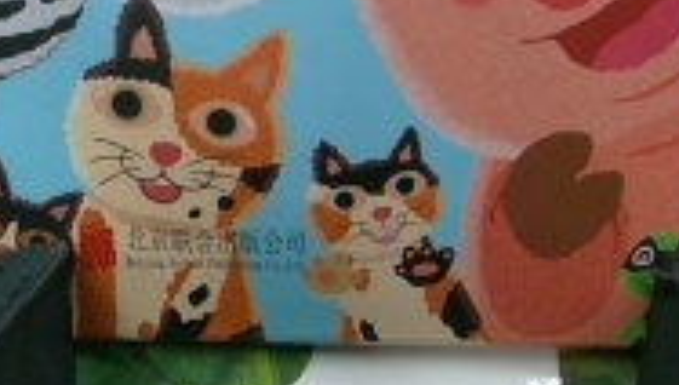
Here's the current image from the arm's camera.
the depth at the surface at (459, 335)?
About 9.4 centimeters
what depth is the cover at pixel (274, 30) at
About 8.2 centimeters
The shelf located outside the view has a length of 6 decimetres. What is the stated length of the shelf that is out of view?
6 decimetres
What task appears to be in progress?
The gripper appears to be positioned to handle an illustrated book.
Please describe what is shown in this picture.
The picture shows a close view of an illustrated book with cartoon cats and a pink animal on a blue background, with dark gripper fingers at the lower left and right edges.
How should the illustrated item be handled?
It should be held gently and kept flat so that it is not bent or scratched.
